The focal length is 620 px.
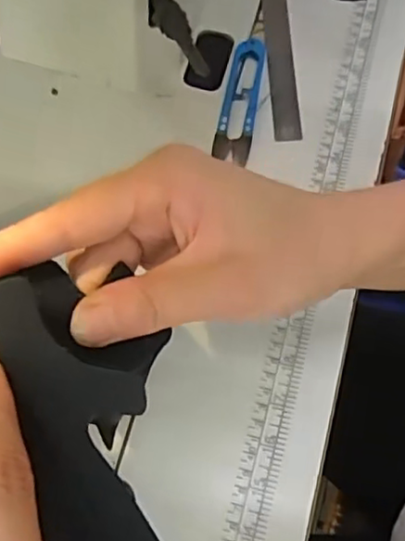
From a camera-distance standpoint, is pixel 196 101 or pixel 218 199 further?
pixel 196 101

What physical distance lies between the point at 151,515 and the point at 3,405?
19.6 cm

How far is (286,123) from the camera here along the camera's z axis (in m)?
0.455

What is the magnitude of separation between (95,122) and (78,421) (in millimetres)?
303

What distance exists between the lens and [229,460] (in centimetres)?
35.5

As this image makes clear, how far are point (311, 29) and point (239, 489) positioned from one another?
1.119ft

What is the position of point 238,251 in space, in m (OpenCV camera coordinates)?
(0.012, -0.006, 0.220)

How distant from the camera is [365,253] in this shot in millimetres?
245

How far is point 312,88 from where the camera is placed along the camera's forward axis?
1.528 feet

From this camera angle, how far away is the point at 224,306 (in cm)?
22.1

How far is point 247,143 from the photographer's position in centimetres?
44.8

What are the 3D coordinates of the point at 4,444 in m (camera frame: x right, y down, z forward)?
(-0.058, 0.050, 0.174)

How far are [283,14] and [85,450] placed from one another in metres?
0.407

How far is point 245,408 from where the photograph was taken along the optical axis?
368 millimetres

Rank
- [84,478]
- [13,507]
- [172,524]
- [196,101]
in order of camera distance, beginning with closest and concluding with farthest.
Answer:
1. [13,507]
2. [84,478]
3. [172,524]
4. [196,101]

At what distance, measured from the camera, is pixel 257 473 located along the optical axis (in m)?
0.349

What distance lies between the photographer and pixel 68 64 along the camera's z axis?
46.2 centimetres

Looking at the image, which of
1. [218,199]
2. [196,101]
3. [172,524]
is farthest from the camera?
[196,101]

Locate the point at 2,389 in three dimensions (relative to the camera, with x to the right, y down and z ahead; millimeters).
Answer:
(-62, 37, 188)

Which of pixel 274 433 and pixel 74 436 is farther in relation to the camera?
pixel 274 433

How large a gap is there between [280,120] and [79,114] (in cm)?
14.4

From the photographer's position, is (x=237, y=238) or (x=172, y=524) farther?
(x=172, y=524)

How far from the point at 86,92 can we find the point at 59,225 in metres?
0.273
